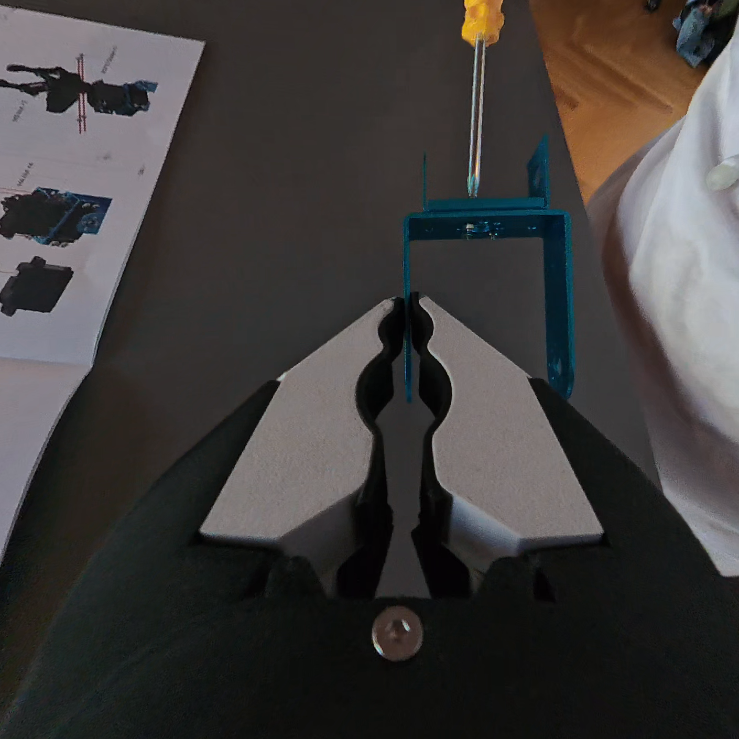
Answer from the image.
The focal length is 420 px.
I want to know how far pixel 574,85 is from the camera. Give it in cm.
Roughly 174 centimeters

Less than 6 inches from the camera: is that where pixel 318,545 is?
Yes

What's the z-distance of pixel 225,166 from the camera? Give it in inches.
Roughly 9 inches

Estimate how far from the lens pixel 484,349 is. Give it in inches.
Roughly 4 inches

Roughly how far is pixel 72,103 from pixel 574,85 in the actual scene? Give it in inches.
Roughly 86 inches

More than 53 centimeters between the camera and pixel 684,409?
No

